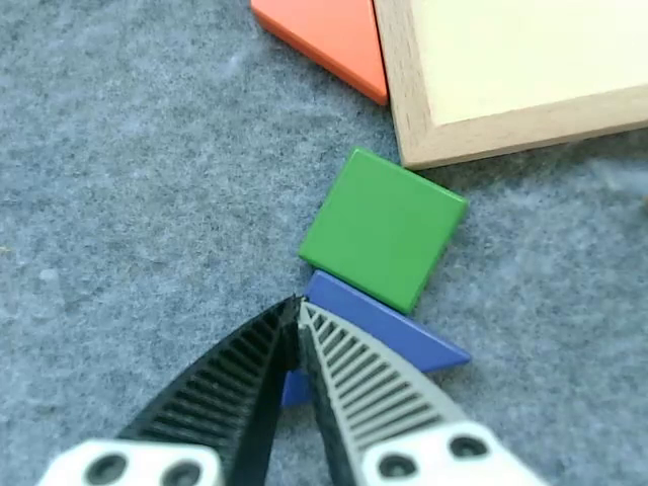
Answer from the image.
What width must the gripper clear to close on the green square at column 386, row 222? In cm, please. 3.5 cm.
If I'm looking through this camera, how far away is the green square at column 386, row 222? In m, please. 0.125 m.
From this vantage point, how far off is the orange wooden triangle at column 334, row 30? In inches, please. 5.2 in.
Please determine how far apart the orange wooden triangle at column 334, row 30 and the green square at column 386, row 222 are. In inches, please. 2.2 in.
